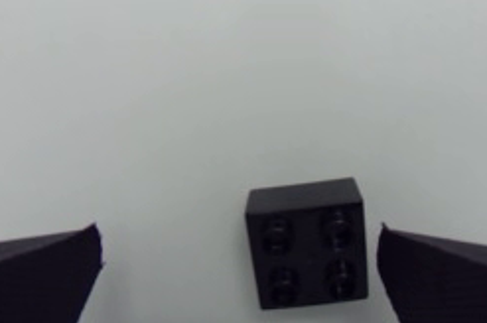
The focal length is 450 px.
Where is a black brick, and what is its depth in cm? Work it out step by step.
Location: (304, 245)
Opposite edges: (251, 251), (364, 238)
Span in pixels = √((364 - 251)² + (251 - 238)²) = 114 px
True span ≈ 3.1 cm
Distance from the camera = focal length · true span / span in pixels = 450 · 3.1 / 114 = 12.2 cm
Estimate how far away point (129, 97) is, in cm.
13.2
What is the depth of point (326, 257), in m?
0.115
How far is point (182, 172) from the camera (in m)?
0.135
